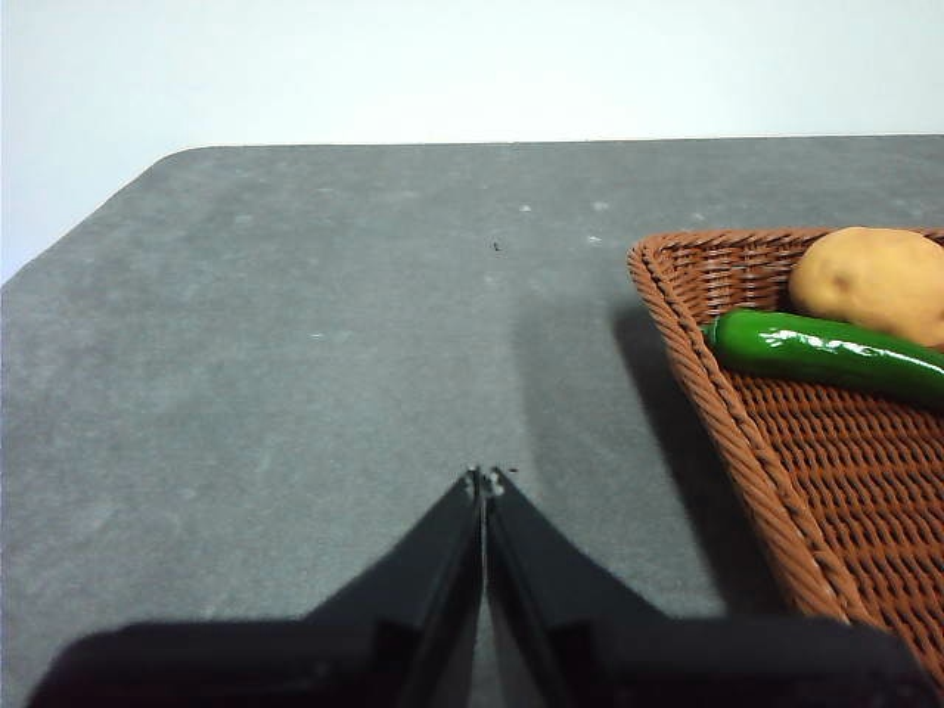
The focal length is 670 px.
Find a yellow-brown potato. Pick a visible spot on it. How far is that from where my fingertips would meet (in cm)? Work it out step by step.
Where the fingertips would meet: pixel (482, 490), depth ≈ 13.3 cm
Yellow-brown potato: pixel (876, 279), depth ≈ 32.1 cm
Forward = object depth - fingertip depth = 32.1 - 13.3 = 18.8 cm
Right of the fingertips ≈ 18.7 cm
Down from the fingertips ≈ -6.3 cm
Straight-line distance = √(forward² + right² + down²) = √(18.8² + 18.7² + (-6.3)²) = 27.3 cm
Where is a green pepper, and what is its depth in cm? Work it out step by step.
Pixel: (782, 345)
Edge pixels: (821, 382), (833, 321)
Size in the image = √((833 - 821)² + (382 - 321)²) = 62 px
Real size ≈ 3.0 cm
Depth = focal length · real size / size in the image = 670 · 3.0 / 62 = 32.4 cm
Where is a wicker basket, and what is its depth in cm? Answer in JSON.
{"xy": [834, 468], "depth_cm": 28.9}
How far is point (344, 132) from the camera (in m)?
0.74
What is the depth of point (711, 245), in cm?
37.3
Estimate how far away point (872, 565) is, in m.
0.24
